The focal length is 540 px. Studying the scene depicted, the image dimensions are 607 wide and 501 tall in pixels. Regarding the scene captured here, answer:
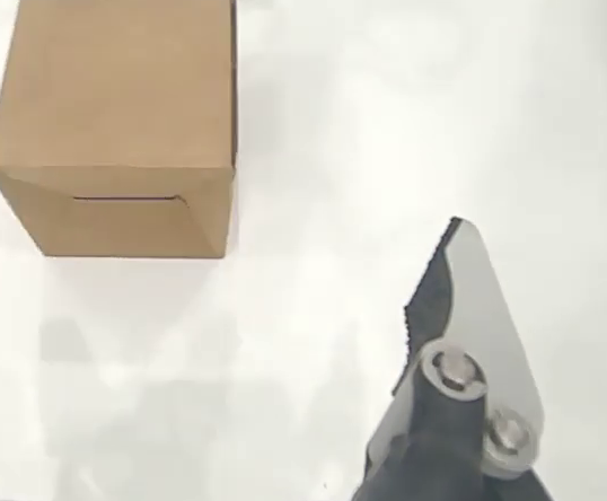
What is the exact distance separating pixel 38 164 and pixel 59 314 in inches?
3.24

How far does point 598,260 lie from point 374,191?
0.331 ft

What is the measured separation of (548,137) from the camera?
295 mm

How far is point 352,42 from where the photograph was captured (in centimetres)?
29.9

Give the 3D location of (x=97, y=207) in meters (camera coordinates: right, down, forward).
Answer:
(-0.072, -0.015, 0.182)

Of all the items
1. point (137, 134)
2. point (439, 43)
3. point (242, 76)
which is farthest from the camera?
point (439, 43)

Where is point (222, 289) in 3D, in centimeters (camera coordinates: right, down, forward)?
(-3.4, 1.7, 23.2)

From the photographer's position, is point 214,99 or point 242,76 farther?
point 242,76

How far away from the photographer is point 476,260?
11.5 centimetres

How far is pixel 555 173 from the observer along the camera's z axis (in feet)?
0.94

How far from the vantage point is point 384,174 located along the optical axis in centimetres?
26.9

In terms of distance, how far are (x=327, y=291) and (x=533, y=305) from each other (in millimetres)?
86

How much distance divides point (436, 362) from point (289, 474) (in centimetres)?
13.7

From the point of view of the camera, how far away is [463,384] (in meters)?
0.09

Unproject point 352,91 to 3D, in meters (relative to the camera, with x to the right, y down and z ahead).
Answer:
(0.025, -0.082, 0.286)

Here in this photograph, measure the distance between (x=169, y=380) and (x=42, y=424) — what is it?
52mm

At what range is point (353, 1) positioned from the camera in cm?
31.2

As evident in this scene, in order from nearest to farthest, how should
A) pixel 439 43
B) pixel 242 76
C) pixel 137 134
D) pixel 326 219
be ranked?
pixel 137 134 < pixel 326 219 < pixel 242 76 < pixel 439 43

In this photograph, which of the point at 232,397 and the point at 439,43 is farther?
the point at 439,43

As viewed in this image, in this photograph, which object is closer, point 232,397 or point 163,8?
point 163,8

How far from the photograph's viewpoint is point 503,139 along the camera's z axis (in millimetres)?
289

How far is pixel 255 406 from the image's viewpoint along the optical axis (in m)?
0.22

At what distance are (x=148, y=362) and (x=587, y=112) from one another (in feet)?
0.83
